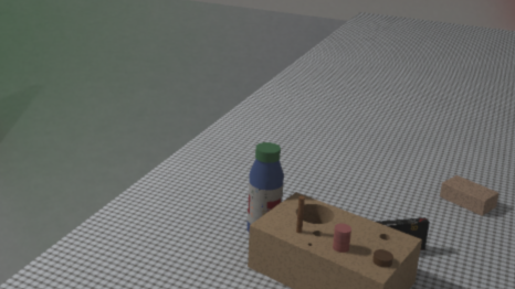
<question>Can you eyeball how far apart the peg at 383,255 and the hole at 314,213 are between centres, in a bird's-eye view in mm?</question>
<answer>106 mm</answer>
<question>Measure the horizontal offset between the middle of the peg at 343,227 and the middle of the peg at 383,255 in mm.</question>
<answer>45 mm</answer>
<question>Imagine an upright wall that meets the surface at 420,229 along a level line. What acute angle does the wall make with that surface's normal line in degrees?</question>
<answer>90°</answer>
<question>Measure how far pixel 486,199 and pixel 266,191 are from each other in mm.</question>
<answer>310 mm</answer>
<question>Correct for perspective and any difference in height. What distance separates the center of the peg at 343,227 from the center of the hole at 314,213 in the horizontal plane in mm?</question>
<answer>69 mm</answer>
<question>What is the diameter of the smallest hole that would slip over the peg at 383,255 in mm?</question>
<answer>20 mm</answer>
